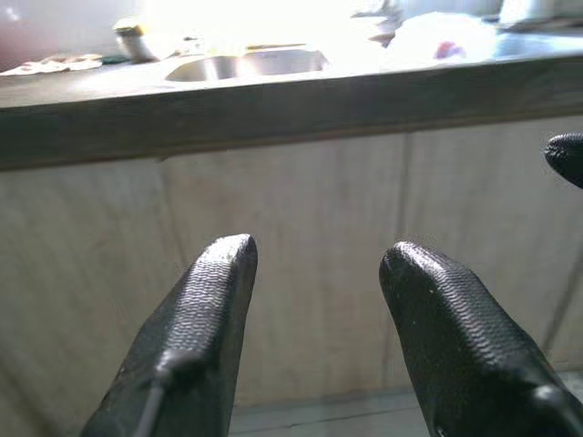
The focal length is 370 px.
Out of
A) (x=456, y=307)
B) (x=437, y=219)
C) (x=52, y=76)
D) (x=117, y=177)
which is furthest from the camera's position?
(x=52, y=76)

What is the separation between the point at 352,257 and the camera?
62.5cm

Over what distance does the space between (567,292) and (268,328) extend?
0.592m

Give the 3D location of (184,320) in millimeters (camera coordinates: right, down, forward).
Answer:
(-18, 17, 61)

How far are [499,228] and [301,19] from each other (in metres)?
0.655

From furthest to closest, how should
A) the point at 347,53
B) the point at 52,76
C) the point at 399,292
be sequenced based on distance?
the point at 347,53 → the point at 52,76 → the point at 399,292

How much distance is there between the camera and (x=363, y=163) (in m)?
0.541

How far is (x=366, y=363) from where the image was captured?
0.794 m

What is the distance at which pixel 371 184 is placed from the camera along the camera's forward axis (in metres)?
0.560

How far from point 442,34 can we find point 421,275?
2.370 ft

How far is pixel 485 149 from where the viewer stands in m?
0.552

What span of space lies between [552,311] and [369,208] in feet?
1.613

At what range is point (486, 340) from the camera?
0.196ft

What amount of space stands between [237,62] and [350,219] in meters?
0.491

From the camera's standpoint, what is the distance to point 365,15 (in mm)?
874

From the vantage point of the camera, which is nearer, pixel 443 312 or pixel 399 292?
pixel 443 312

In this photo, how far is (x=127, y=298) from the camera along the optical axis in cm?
63.0

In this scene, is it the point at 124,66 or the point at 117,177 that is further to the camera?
the point at 124,66

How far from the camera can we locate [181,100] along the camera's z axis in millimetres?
469

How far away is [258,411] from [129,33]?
2.869 ft

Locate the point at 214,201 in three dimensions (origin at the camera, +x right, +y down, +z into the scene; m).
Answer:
(-0.117, -0.024, 0.551)

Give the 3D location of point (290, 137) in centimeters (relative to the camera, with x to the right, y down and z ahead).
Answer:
(-0.5, -10.9, 50.9)

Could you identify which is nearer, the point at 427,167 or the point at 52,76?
the point at 427,167
